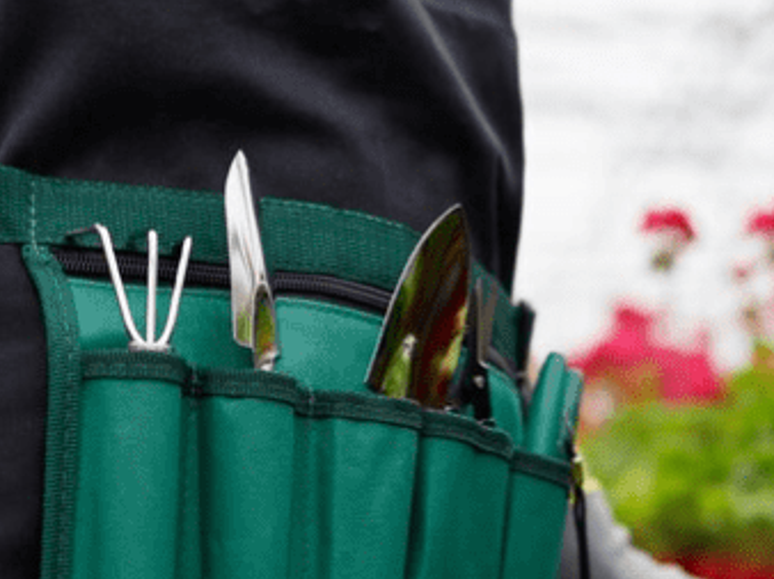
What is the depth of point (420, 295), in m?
0.78
